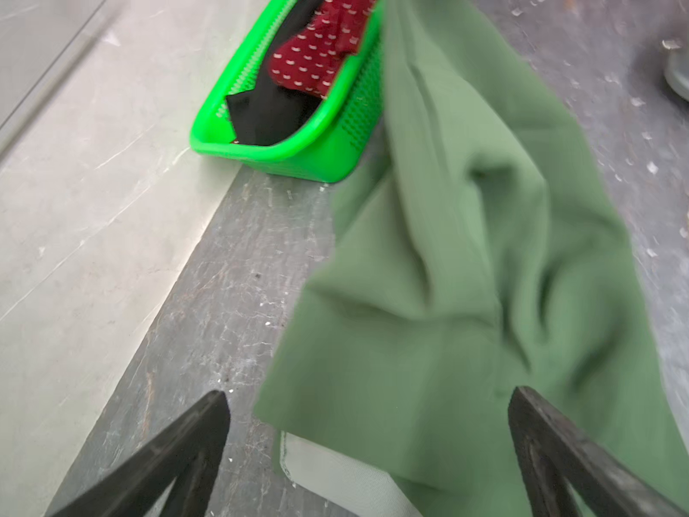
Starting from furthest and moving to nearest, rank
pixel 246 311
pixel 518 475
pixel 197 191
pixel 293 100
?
pixel 197 191, pixel 246 311, pixel 293 100, pixel 518 475

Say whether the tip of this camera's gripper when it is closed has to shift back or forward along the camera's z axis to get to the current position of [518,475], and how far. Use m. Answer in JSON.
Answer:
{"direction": "forward", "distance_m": 0.068}

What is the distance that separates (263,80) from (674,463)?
16.60 inches

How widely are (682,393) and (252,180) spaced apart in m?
0.494

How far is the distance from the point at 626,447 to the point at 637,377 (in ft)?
0.113

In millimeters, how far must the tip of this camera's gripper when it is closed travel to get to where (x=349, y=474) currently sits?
165

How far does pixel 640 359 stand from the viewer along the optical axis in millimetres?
148

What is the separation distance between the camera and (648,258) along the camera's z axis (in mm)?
168

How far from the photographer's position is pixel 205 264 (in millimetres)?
443

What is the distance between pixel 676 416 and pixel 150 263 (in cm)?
57.2

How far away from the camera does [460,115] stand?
0.564 feet

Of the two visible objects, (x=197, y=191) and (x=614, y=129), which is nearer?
(x=614, y=129)

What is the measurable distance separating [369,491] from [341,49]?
1.104 ft

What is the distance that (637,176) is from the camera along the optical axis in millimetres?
186

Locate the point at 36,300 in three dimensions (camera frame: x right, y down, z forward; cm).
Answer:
(-37.1, 4.7, 38.8)

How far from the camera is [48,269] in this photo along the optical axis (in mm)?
391

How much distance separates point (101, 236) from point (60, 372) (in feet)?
0.567

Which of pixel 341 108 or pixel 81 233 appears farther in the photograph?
pixel 81 233

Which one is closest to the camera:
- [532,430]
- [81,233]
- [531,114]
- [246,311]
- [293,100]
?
[532,430]

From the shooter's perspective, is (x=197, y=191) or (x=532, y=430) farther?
(x=197, y=191)

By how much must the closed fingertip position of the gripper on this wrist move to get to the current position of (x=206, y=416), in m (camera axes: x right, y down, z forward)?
(-0.049, -0.004, -0.007)

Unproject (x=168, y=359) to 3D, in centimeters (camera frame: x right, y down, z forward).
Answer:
(-22.6, 12.1, 40.3)

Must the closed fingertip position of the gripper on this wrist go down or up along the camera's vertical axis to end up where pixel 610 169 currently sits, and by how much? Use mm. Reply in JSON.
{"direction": "up", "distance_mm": 109}

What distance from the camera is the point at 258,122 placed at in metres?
0.335

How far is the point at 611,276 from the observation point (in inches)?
6.54

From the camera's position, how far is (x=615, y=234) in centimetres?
17.1

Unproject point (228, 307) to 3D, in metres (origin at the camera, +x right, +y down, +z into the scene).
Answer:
(-0.142, 0.056, 0.377)
